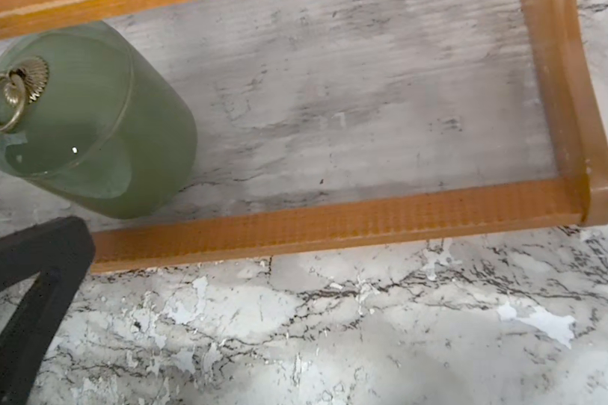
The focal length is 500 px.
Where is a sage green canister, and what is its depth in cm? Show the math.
Pixel: (84, 120)
Opposite edges: (59, 194), (127, 42)
Size in pixels = √((127 − 59)² + (194 − 42)²) = 167 px
Actual size ≈ 6.8 cm
Depth = focal length × actual size / size in pixels = 500 × 6.8 / 167 = 20.4 cm
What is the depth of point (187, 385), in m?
0.257
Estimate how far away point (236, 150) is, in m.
0.291
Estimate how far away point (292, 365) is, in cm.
24.9
